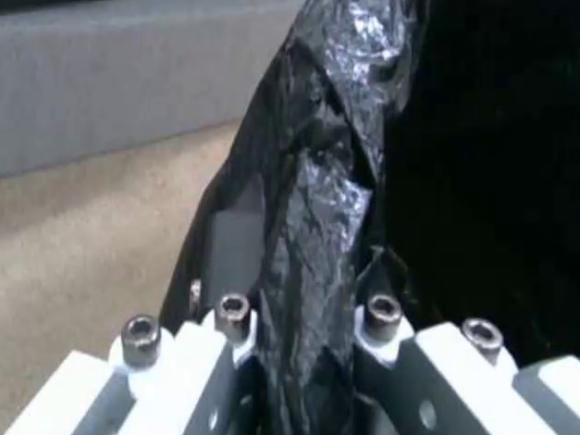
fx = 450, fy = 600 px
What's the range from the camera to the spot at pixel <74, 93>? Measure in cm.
45.7
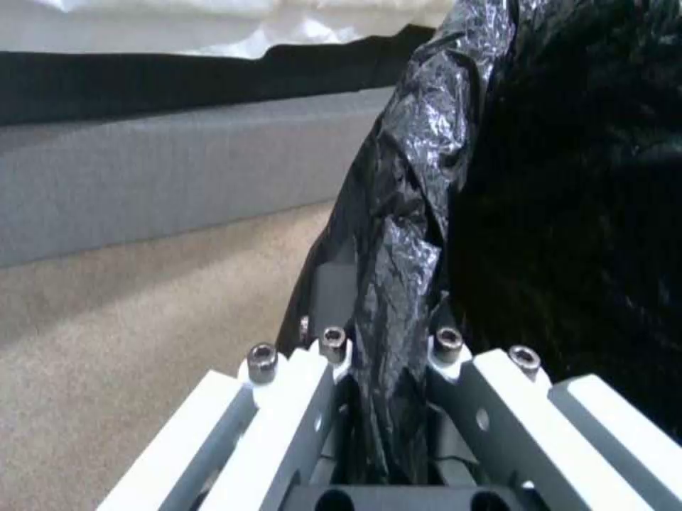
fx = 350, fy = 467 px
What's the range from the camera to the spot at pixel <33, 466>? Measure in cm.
33.6
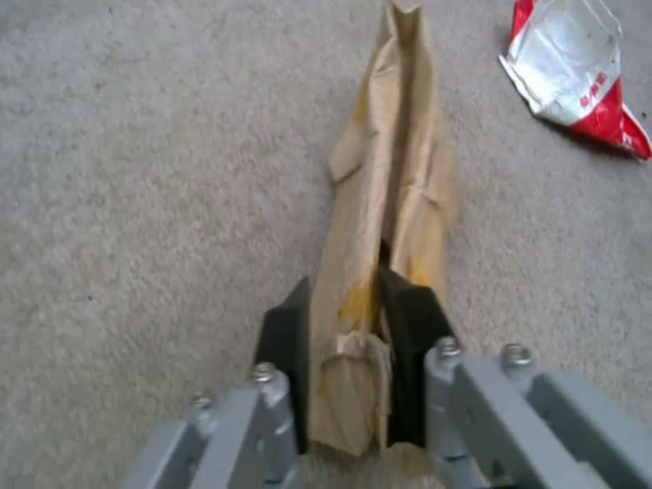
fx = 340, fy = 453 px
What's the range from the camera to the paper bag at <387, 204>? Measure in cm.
14.4
